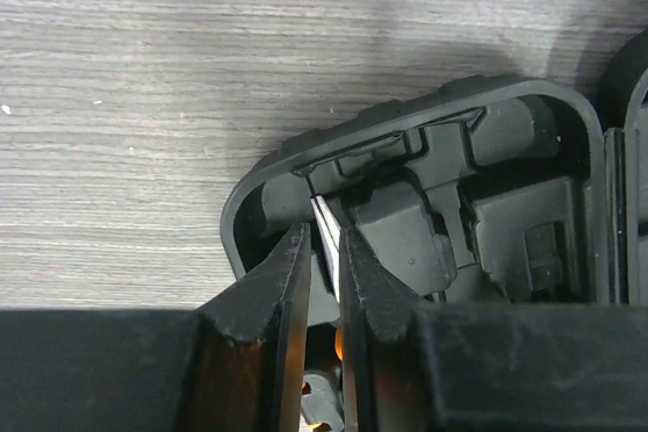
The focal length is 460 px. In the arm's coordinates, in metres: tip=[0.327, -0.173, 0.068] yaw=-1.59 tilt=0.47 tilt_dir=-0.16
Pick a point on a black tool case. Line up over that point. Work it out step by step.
Black tool case: pixel (512, 189)
Where the gripper would land: (316, 182)
Error right in the picture ≈ 0.076 m
Error up in the picture ≈ 0.002 m
Picture right, in the arm's axes = (cos(yaw), sin(yaw)) = (cos(-1.59), sin(-1.59)) = (-0.019, -1.000)
Picture up, in the arm's axes = (-sin(yaw), cos(yaw)) = (1.000, -0.019)
Move = error right * picture right + error up * picture up = 0.076 * (-0.019, -1.000) + 0.002 * (1.000, -0.019) = (0.001, -0.076) m
New position = tip + move = (0.327, -0.173) + (0.001, -0.076) = (0.328, -0.249) m
Length of the move = sqrt(0.001^2 + (-0.076)^2) = 0.076 m
Lined up before the move (within 0.02 m)? 0.076 >= 0.02, so no
